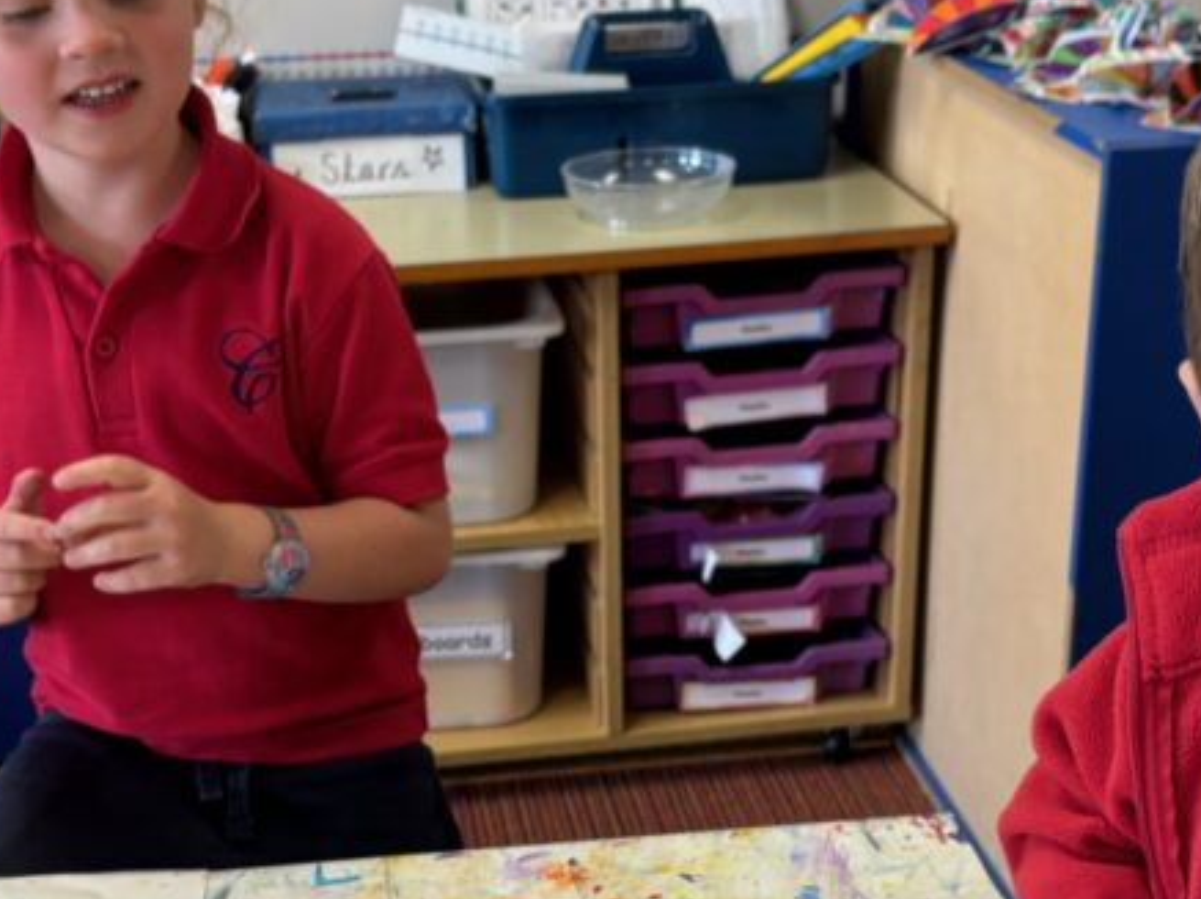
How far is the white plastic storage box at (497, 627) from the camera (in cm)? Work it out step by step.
Opposite edges: (488, 550), (488, 728)
Real size ≈ 21.0 cm
Apparent size = 728 − 550 = 178 px
Focal length ≈ 2030 px
Distance = focal length × real size / apparent size = 2030 × 21.0 / 178 = 239.5 cm
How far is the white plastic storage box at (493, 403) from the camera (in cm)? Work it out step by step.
Opposite edges: (473, 283), (524, 516)
Real size ≈ 26.7 cm
Apparent size = √((524 − 473)² + (516 − 283)²) = 239 px
Distance = focal length × real size / apparent size = 2030 × 26.7 / 239 = 226.8 cm
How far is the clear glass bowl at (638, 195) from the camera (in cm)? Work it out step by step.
Opposite edges: (565, 196), (735, 180)
Real size ≈ 19.1 cm
Apparent size = √((735 − 565)² + (196 − 180)²) = 171 px
Distance = focal length × real size / apparent size = 2030 × 19.1 / 171 = 226.7 cm
